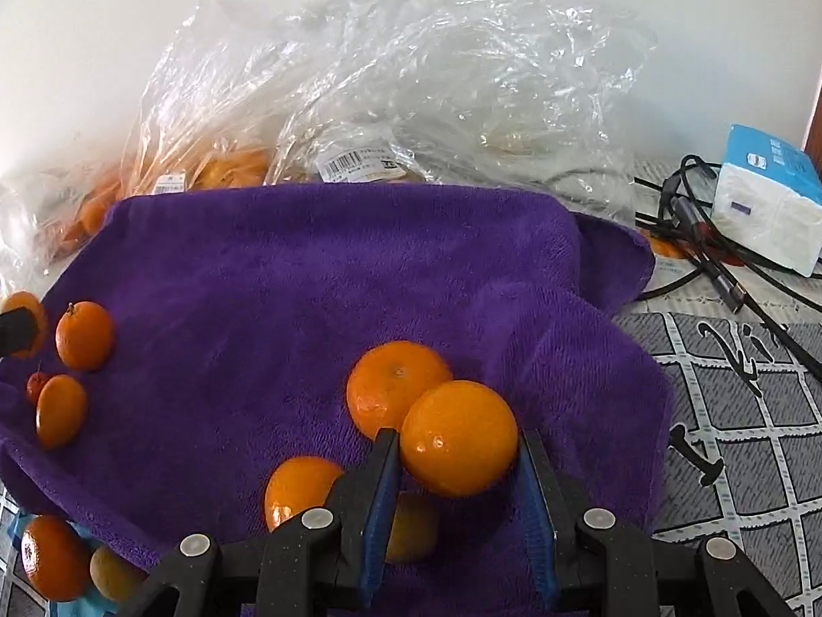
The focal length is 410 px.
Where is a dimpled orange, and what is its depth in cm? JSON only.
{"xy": [394, 395], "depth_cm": 13.4}
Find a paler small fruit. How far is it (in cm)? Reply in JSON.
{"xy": [409, 525], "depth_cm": 10.9}
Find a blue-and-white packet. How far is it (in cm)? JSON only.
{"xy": [774, 198], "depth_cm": 19.9}
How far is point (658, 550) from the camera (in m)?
0.07
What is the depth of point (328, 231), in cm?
22.6
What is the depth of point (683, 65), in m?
0.27
